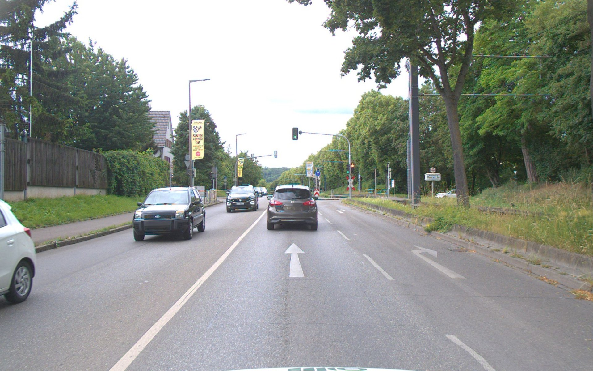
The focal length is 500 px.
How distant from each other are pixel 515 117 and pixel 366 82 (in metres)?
24.4

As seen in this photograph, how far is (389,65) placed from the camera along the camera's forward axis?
16.5 meters

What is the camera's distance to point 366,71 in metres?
19.1

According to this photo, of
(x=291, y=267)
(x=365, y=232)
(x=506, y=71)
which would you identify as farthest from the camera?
(x=506, y=71)

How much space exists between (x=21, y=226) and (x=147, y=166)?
101 feet

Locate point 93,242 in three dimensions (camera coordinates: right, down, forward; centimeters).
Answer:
(-626, 173, 1500)

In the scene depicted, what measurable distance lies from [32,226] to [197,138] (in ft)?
134

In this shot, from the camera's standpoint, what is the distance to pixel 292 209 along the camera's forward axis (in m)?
16.5

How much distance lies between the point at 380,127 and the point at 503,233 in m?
57.9

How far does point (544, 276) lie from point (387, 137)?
61698mm

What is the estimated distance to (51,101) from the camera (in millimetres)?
25218

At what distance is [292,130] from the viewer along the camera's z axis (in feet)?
143

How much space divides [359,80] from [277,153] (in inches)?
2127

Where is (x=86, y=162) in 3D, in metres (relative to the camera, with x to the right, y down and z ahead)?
(-12.09, -1.06, 28.14)

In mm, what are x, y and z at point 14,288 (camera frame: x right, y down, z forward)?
(-3912, 1378, 6792)

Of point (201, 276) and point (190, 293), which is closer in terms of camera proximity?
point (190, 293)

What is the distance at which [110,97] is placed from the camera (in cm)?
3977

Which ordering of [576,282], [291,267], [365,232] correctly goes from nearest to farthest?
[576,282]
[291,267]
[365,232]

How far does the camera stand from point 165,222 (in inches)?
584

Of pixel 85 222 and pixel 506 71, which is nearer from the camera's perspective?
pixel 85 222

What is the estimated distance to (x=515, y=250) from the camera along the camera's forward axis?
10.8 meters

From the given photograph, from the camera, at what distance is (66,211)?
22104 mm

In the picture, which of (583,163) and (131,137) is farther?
(131,137)
